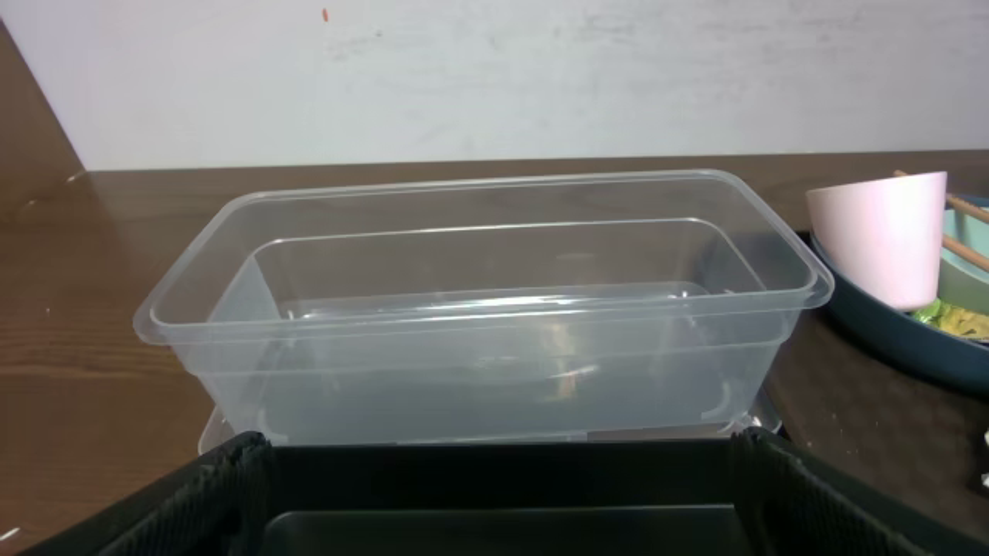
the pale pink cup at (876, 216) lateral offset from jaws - right 23 cm
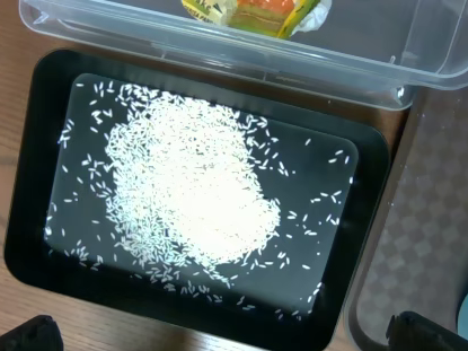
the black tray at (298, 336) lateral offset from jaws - right 7 cm
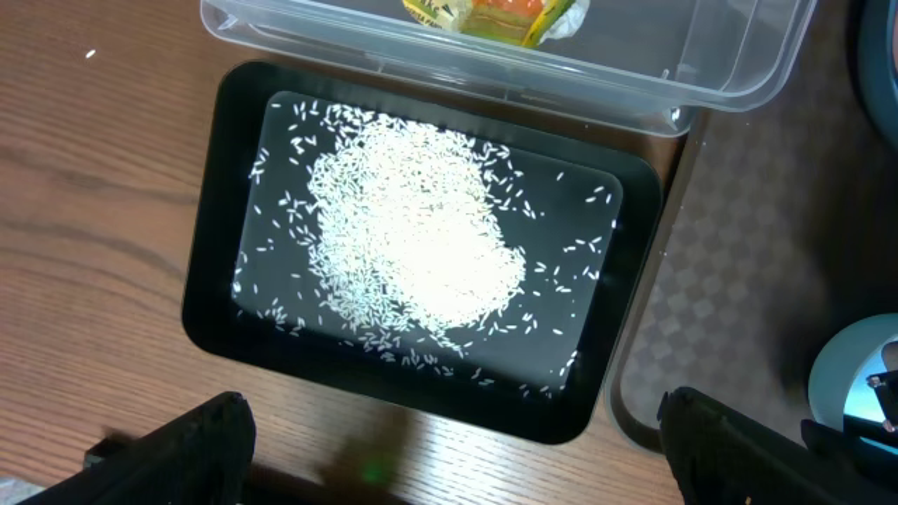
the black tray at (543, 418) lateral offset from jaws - right 6 cm
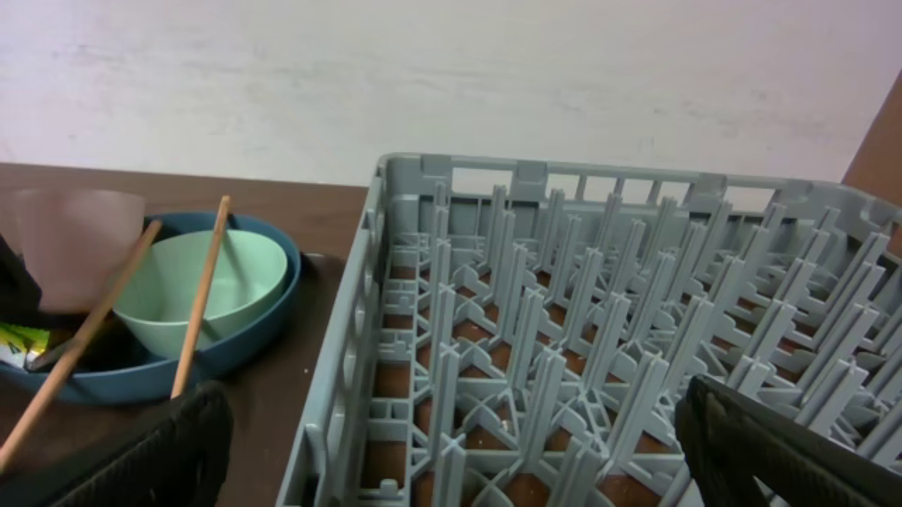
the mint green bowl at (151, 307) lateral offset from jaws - left 22 cm
